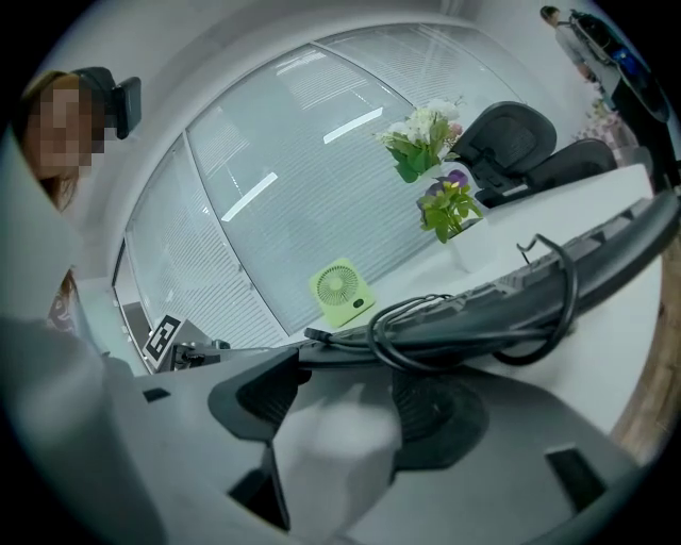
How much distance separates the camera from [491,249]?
0.608 ft

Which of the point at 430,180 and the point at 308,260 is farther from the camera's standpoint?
the point at 308,260

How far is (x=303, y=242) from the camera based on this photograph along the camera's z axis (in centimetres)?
60.6

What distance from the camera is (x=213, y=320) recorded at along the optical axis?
632 mm

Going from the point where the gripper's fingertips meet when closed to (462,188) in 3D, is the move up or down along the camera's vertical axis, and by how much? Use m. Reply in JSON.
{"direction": "up", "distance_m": 0.172}

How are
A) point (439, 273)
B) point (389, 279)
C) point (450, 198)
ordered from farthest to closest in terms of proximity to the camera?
1. point (389, 279)
2. point (439, 273)
3. point (450, 198)

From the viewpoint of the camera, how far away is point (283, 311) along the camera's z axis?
62.8cm

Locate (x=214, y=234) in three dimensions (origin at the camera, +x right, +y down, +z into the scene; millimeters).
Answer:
(-594, -166, 611)

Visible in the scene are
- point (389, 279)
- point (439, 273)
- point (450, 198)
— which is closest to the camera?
point (450, 198)

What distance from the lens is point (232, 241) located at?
24.16 inches

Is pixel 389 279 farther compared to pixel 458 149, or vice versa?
pixel 389 279

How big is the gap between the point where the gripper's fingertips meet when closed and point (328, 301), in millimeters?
302

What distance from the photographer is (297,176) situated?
58.4 centimetres

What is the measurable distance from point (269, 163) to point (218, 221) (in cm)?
34.8

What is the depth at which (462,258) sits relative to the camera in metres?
0.21

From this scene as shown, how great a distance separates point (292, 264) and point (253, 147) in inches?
23.18

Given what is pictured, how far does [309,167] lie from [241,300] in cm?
62.5

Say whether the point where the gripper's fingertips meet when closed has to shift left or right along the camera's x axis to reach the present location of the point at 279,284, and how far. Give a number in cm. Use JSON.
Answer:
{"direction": "left", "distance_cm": 25.4}

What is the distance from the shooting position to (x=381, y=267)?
60.4 cm

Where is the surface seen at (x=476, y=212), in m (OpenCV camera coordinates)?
(0.197, -0.087, 0.192)

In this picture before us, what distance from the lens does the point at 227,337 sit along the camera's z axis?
63.1cm

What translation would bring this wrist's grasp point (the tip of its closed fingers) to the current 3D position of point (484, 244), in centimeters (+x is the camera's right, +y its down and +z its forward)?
(20.8, -9.1, 7.9)

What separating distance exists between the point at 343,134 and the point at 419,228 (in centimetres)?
50.6

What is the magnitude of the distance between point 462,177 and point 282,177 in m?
0.64

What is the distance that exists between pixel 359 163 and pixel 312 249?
393 mm

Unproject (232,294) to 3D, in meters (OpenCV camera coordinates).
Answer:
(-0.487, 0.102, 0.616)

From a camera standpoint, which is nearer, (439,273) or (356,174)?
(439,273)
